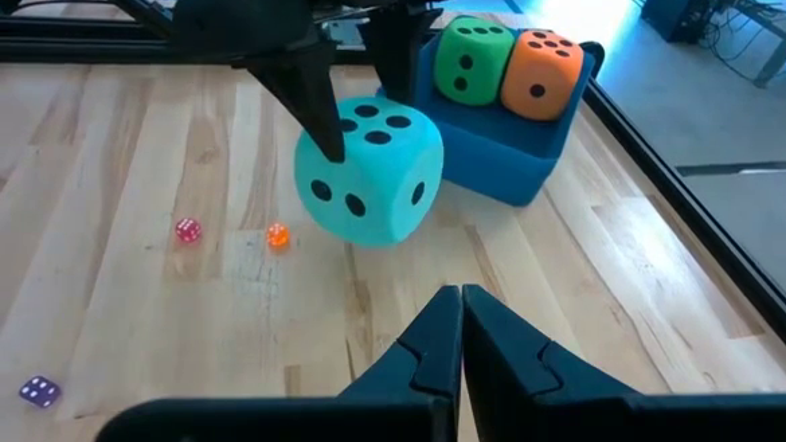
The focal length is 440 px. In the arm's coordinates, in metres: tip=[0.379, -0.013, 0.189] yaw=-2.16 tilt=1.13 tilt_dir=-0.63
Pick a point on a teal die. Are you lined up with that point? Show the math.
Teal die: at (370, 171)
Where the gripper would land if it went straight down: below the image
Offset right in the image: about -0.040 m
Offset up in the image: about 0.153 m
Image right, in the arm's axes = (cos(yaw), sin(yaw)) = (cos(-2.16), sin(-2.16)) = (-0.556, -0.831)
Image up, in the arm's axes = (-sin(yaw), cos(yaw)) = (0.831, -0.556)
Move = offset right * image right + offset up * image up = -0.040 * (-0.556, -0.831) + 0.153 * (0.831, -0.556) = (0.149, -0.052) m
New position = tip + move = (0.379, -0.013) + (0.149, -0.052) = (0.528, -0.065) m
Length of the move = sqrt(0.149^2 + (-0.052)^2) = 0.158 m
Lined up (within 0.02 m)? 0.158 >= 0.02, so no
